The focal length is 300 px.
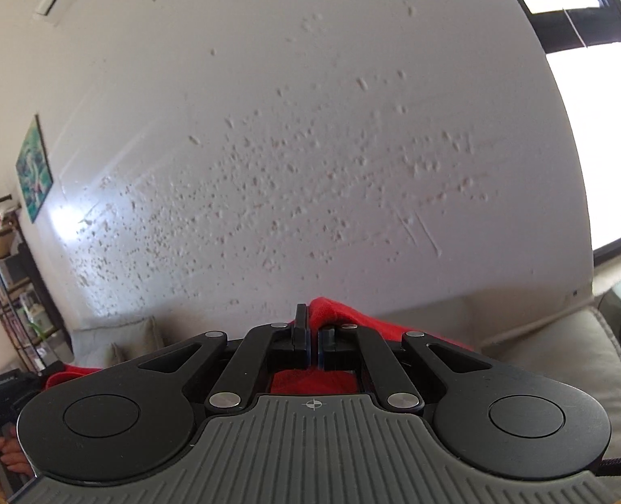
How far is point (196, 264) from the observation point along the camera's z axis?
31.96 inches

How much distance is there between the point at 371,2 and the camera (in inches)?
17.04

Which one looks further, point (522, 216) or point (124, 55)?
point (124, 55)

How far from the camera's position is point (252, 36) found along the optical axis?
1.731ft

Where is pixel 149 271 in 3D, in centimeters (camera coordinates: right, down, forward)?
(-52.9, 6.6, 89.5)

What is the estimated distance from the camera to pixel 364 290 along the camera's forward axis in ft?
2.232

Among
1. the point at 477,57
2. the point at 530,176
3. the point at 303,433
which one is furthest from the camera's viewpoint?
the point at 530,176

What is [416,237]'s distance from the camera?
1.967 ft

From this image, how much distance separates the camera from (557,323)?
1.605 ft

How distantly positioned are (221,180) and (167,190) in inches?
7.47

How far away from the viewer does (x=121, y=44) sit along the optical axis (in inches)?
24.16

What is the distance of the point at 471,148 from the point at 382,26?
29.4 cm

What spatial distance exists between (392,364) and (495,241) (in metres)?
0.598

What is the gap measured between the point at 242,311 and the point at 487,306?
63.3 centimetres

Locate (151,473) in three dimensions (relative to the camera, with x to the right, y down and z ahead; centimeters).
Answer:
(-2.8, 3.8, 3.6)

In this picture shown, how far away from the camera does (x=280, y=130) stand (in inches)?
23.51

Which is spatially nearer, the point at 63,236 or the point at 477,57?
the point at 477,57

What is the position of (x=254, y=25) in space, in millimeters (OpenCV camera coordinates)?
(-126, -491, 515)

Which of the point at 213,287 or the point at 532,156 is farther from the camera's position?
the point at 213,287

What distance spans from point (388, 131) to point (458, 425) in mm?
566

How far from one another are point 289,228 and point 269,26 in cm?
46.1

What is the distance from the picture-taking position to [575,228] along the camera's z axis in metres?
0.468

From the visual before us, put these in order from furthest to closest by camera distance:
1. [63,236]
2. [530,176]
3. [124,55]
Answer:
1. [63,236]
2. [124,55]
3. [530,176]
